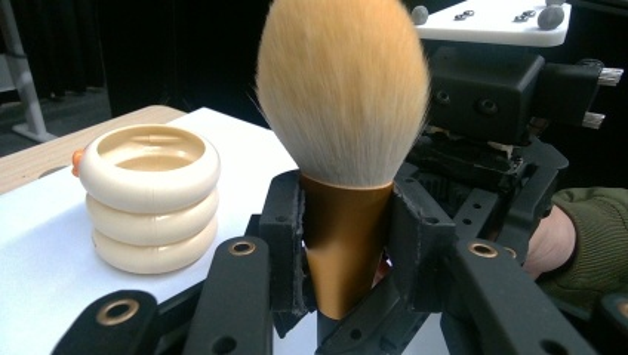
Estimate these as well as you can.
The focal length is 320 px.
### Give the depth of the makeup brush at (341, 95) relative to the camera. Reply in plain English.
It's about 6.5 centimetres away.

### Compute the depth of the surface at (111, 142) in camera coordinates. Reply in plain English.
About 26.0 centimetres from the camera.

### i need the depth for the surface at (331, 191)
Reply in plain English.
About 7.8 centimetres from the camera.

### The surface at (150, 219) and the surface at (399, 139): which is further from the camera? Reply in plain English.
Looks like the surface at (150, 219).

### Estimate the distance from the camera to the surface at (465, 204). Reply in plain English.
The surface at (465, 204) sits about 12.5 centimetres away.

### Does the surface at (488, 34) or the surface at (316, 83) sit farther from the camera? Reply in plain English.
It's the surface at (488, 34).

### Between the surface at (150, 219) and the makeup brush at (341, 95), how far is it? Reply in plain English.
21.7 centimetres or so.

